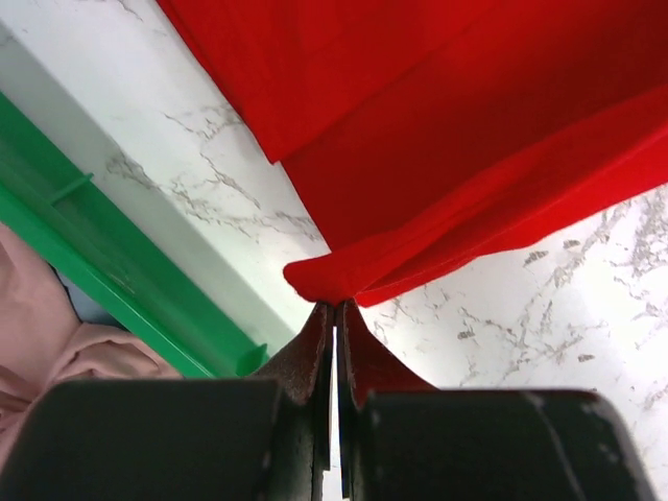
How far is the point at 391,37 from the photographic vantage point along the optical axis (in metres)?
0.17

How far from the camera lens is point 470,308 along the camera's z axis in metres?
0.24

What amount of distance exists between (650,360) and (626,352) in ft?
0.07

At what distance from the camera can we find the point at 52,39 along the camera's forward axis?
0.553ft

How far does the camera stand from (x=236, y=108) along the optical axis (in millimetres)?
182

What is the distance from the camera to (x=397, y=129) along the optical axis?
0.19 m

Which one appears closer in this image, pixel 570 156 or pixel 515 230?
pixel 570 156

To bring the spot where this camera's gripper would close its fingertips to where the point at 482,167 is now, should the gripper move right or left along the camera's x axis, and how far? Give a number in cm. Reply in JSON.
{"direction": "right", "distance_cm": 7.1}

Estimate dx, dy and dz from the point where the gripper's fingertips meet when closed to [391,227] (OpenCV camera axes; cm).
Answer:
(2.8, -3.1, 5.9)

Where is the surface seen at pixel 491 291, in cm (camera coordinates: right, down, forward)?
(8.8, 2.3, 23.8)

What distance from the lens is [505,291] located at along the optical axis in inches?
9.37

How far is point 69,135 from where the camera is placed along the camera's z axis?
18.7 centimetres

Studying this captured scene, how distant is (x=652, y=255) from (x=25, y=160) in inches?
12.41

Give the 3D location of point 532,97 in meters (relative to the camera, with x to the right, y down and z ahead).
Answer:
(0.089, -0.071, 0.187)

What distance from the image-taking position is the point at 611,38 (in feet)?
0.58

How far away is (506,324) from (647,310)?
8.7 cm

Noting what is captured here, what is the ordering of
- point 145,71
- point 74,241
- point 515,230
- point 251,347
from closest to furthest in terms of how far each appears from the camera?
point 74,241 < point 145,71 < point 515,230 < point 251,347

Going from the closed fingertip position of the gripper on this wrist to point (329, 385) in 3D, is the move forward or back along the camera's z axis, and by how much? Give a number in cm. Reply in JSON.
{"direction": "back", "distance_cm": 7.8}

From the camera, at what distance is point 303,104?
18.1 cm

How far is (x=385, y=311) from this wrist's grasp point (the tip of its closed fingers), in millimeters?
98

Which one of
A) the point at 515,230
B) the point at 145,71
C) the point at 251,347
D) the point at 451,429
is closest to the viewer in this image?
the point at 451,429

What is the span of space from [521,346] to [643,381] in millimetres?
100

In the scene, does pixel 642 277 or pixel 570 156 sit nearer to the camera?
pixel 570 156

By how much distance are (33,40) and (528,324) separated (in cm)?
28.9

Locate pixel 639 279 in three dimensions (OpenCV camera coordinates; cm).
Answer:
(17.6, 1.6, 23.7)

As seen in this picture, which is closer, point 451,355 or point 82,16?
point 82,16
